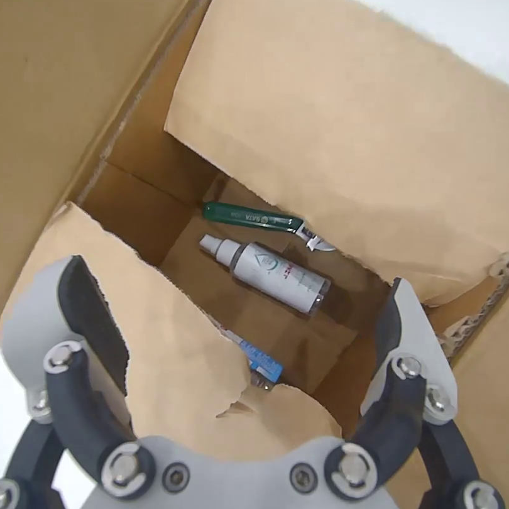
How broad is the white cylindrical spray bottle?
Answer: ~3.8 centimeters
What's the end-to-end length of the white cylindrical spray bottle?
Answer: ~14.1 centimeters
